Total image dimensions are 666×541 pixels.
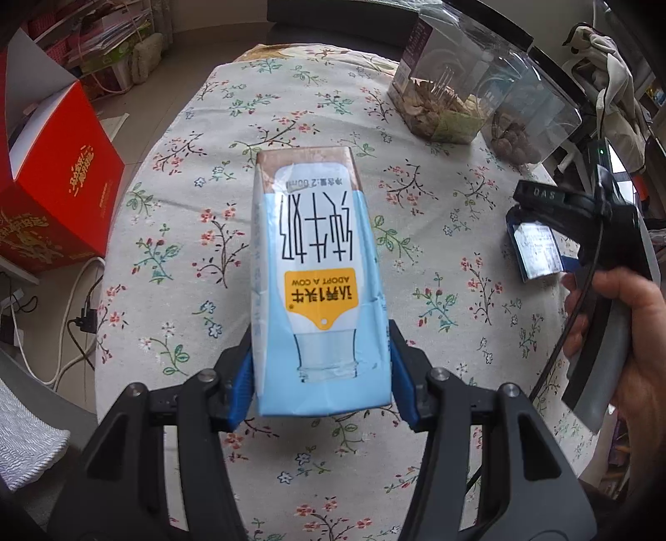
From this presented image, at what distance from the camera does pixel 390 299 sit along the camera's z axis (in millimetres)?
164

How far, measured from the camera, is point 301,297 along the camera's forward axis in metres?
0.09

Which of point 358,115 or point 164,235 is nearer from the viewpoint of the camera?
point 164,235

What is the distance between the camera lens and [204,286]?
0.15 meters

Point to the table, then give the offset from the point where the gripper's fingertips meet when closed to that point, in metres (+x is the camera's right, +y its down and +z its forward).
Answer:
[187,208], offset (-0.098, -0.074, 0.036)

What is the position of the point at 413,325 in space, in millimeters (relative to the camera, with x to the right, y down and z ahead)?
(62, 43, 160)

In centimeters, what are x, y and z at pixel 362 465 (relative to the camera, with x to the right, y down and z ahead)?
(2.6, 12.9, 12.3)

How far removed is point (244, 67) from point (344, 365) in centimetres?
32.8

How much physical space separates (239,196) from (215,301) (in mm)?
78

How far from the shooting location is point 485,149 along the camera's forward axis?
0.813 feet

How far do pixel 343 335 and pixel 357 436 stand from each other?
96 millimetres

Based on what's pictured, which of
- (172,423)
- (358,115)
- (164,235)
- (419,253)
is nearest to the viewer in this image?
(172,423)

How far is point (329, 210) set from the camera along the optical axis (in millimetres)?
96

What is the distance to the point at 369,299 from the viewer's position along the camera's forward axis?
87 millimetres

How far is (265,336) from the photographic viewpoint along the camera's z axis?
8.2 cm

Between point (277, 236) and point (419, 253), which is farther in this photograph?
point (419, 253)

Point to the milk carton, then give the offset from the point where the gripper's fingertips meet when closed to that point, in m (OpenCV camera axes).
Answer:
(316, 283), offset (-0.001, -0.027, -0.043)

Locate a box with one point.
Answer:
(58, 183)

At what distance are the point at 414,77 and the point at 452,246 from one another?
0.17 meters

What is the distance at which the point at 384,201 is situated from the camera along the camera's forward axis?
0.19 metres
